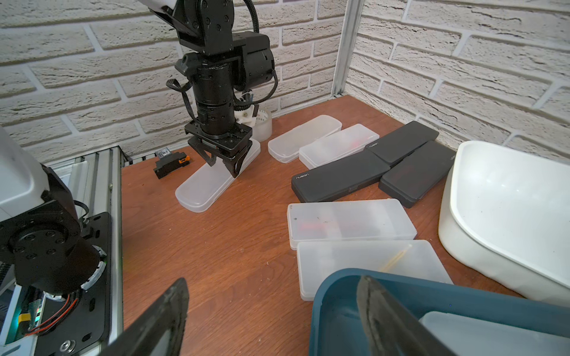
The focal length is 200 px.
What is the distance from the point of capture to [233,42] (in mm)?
263

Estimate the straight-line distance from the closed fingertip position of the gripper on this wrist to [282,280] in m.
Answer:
0.21

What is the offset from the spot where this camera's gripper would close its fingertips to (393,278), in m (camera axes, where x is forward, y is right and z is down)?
(0.120, 0.127, 0.054)

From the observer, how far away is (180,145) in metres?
0.58

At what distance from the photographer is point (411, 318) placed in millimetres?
72

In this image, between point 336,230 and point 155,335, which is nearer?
point 155,335

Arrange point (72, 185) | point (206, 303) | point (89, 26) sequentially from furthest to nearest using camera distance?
1. point (72, 185)
2. point (89, 26)
3. point (206, 303)

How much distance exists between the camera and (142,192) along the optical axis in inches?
15.88

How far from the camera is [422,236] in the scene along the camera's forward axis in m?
0.33

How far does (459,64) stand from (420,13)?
0.505 feet

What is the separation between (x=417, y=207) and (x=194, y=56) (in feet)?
1.41

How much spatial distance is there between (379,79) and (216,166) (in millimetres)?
565

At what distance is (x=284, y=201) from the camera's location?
1.263 feet

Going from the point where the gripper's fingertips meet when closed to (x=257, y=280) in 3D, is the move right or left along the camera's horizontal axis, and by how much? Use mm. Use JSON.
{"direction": "left", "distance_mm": 27}

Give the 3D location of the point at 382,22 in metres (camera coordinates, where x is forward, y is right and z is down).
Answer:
(0.573, 0.308, -0.408)

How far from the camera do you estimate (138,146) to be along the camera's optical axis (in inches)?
20.79

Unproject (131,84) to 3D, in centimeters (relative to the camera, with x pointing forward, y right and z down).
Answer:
(44.5, -32.0, -18.7)

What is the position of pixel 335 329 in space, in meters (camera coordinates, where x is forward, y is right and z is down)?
(0.240, 0.073, 0.173)

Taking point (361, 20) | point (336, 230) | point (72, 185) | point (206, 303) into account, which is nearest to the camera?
point (206, 303)

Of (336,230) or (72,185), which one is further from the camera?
(72,185)

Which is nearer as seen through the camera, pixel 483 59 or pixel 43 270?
pixel 43 270

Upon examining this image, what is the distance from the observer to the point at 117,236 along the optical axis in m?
0.33

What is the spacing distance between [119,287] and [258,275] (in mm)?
194

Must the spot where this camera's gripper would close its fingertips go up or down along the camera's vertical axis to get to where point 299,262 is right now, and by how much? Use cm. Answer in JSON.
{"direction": "down", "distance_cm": 6.6}

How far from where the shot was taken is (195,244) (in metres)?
0.33

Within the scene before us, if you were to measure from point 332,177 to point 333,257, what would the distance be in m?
0.15

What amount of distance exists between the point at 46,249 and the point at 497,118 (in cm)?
77.0
